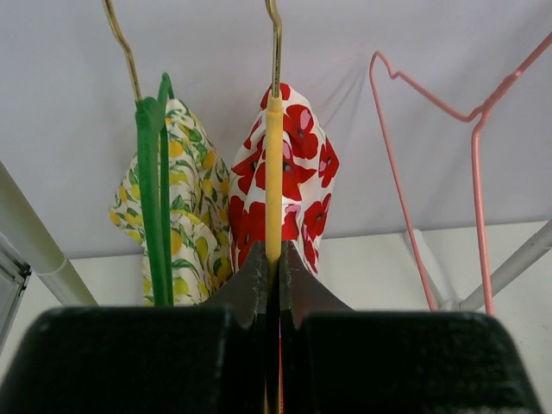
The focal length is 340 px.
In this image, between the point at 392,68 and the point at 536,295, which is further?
the point at 536,295

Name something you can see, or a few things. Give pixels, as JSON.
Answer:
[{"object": "yellow hanger", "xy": [272, 172]}]

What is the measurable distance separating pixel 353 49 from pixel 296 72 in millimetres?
72

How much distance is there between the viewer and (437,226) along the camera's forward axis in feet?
2.371

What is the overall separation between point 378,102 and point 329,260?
0.325 m

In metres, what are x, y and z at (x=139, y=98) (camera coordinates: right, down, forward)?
(-0.171, -0.133, 0.405)

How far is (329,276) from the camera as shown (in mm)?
641

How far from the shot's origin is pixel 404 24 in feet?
1.253

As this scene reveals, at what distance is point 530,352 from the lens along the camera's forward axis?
1.843 feet

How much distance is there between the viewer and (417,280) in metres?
0.642

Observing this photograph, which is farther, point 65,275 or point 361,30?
point 361,30

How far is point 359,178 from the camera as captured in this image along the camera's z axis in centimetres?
57.3

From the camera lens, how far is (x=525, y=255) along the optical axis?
40.6 cm

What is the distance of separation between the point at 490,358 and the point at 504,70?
54.2 centimetres

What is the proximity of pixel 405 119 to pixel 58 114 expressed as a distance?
0.465 metres

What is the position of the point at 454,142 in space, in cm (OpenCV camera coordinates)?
(28.3, -10.7, 54.0)

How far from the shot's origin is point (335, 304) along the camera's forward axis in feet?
0.263

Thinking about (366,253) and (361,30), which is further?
(366,253)
